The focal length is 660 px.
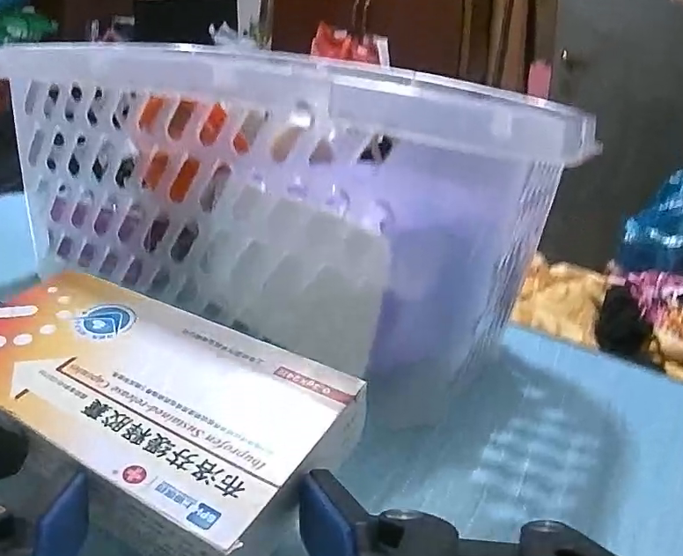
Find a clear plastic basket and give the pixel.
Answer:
[290,82]

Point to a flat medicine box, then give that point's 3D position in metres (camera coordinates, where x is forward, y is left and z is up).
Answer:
(150,389), at (0.162, 0.049, -0.029)

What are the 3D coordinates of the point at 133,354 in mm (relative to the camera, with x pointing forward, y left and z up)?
(173, 57, -21)

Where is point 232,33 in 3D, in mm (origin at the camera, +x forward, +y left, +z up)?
(2842, 456, 1120)

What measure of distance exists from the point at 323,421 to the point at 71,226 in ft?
0.688

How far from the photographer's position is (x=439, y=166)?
209mm

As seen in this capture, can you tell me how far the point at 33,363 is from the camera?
0.562ft

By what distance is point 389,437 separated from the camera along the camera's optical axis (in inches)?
10.07

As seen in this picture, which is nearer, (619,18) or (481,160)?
(481,160)

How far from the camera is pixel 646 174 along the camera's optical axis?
2.507 metres

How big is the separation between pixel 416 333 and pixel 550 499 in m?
0.082

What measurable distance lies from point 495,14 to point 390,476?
8.802 feet

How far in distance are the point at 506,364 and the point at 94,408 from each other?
23.5cm

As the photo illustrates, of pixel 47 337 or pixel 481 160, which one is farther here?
pixel 481 160

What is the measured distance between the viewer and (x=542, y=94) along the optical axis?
2633 mm

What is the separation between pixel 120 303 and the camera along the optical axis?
195 mm

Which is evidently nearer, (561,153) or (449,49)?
(561,153)

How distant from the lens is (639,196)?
2.534 meters

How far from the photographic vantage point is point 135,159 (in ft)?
0.892
